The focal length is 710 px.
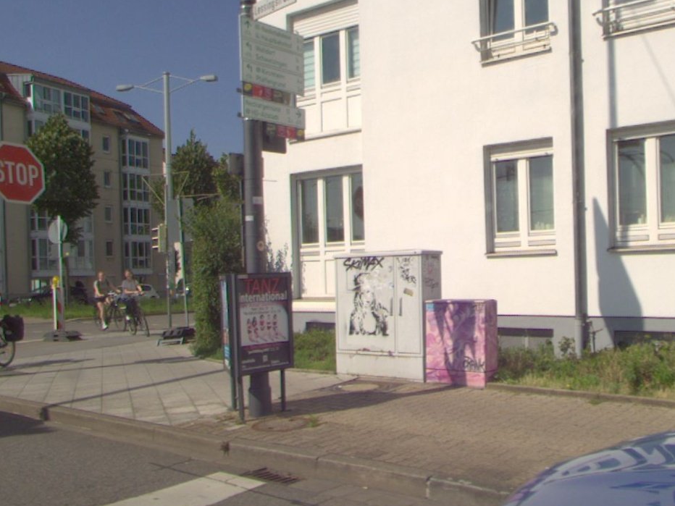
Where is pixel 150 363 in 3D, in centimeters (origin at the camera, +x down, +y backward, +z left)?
(165, -1144, 285)

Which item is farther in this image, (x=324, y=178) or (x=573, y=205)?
(x=324, y=178)

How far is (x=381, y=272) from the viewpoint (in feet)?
28.7

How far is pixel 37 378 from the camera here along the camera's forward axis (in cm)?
1017

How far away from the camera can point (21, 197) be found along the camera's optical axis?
1146 cm

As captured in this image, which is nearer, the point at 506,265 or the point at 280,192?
the point at 506,265

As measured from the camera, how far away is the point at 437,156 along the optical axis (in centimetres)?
1100

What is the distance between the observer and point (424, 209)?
11.1 meters

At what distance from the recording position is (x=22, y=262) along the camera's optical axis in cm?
5430

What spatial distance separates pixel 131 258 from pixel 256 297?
189 feet

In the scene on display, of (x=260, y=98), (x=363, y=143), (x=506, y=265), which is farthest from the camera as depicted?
(x=363, y=143)

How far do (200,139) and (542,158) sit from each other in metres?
41.3

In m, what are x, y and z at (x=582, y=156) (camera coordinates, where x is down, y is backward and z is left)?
(-1.27, -9.38, -3.34)

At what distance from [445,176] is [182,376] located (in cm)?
473

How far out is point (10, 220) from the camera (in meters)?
53.6

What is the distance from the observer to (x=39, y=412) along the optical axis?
26.7 feet

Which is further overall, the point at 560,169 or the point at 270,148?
the point at 560,169

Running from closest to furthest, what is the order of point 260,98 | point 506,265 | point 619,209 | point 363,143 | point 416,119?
point 260,98 → point 619,209 → point 506,265 → point 416,119 → point 363,143

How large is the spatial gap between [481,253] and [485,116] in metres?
1.95

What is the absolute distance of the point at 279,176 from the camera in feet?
44.1

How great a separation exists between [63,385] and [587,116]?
24.9 ft

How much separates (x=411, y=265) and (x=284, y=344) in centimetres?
204

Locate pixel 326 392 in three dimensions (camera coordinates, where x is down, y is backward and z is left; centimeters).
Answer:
(150, -798, 10)
